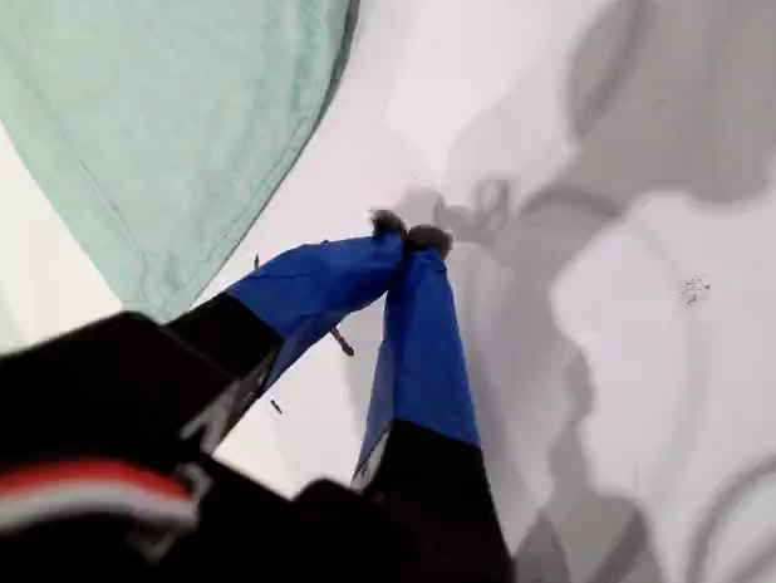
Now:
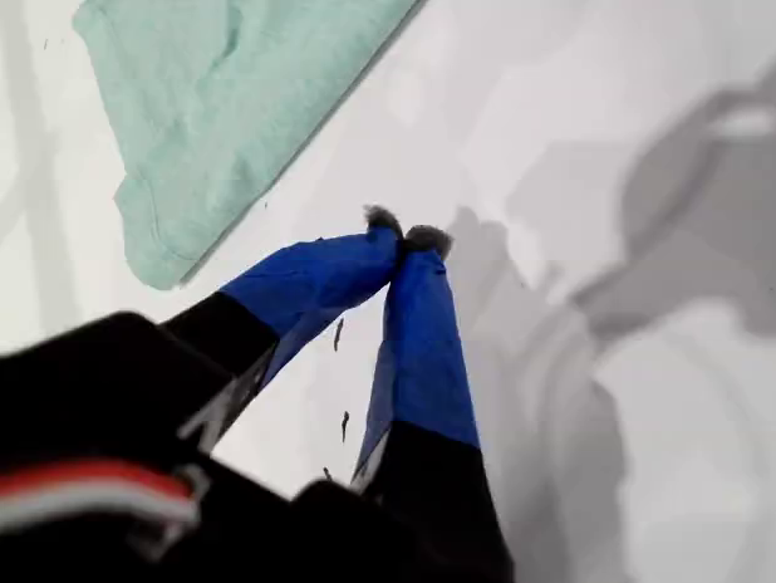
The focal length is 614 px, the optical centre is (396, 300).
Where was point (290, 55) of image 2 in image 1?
out of view
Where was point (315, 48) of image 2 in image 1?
out of view
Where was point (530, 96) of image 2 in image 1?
out of view
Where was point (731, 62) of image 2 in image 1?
out of view
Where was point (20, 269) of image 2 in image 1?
out of view
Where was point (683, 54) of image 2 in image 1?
out of view
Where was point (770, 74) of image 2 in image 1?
out of view
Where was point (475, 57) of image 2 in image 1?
out of view
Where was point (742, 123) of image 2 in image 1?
out of view
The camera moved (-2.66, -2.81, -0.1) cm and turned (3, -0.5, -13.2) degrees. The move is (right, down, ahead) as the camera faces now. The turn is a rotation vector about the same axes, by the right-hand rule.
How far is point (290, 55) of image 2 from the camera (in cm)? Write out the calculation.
Match in image 1: out of view, so can't triangulate
Estimated depth ≈ 21.8 cm
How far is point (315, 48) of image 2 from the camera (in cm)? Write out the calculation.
Match in image 1: out of view, so can't triangulate
Estimated depth ≈ 20.9 cm
